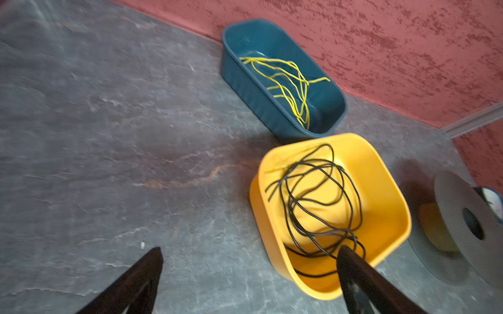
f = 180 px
Question: Right or left: which direction should I push the yellow tray near 383,232 to widen its gap from the photo's centre line?
Answer: right

Question: Measured horizontally, which side edge of the photo is a shorter distance from the yellow tray near 383,232: right or left?
Answer: right

